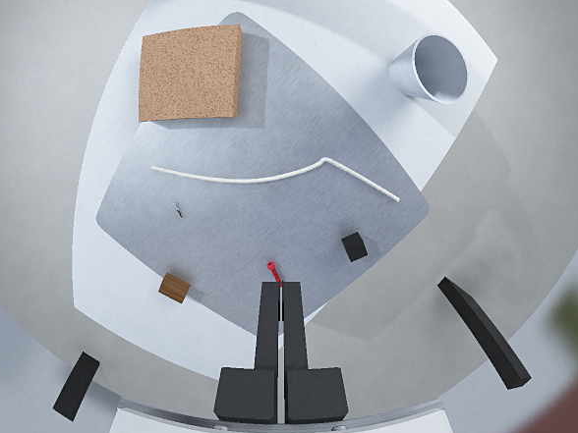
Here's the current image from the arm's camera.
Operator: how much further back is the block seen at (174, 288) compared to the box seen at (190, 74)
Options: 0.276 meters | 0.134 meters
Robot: 0.134 meters
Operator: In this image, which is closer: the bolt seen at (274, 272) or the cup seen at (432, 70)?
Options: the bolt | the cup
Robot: the cup
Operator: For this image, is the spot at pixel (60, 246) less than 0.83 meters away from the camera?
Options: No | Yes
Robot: No
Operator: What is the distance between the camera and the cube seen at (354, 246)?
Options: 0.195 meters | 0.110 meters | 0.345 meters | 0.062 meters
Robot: 0.345 meters
